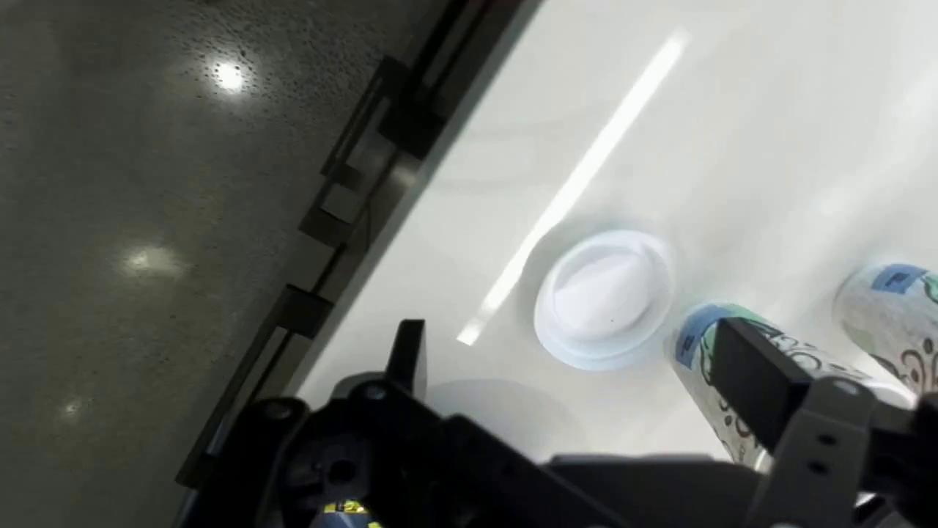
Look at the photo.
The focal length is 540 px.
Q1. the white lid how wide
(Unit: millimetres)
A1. 96

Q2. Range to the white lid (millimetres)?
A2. 338

